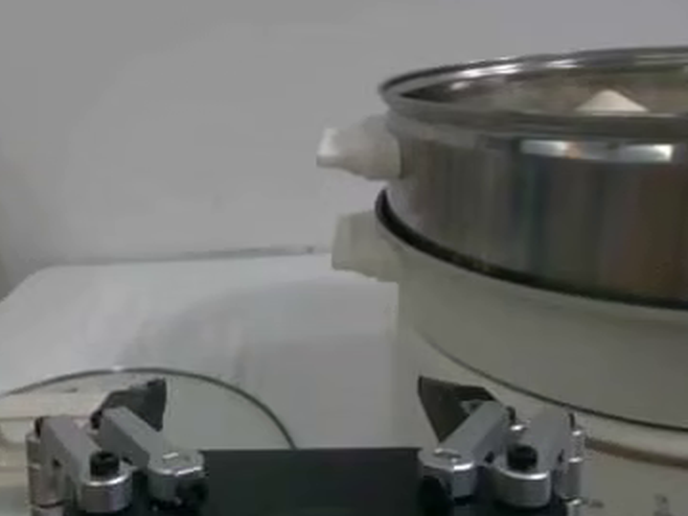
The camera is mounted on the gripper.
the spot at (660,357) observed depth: 274 millimeters
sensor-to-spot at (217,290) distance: 663 millimeters
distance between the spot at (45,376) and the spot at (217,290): 207 millimeters
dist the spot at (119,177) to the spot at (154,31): 172 millimeters
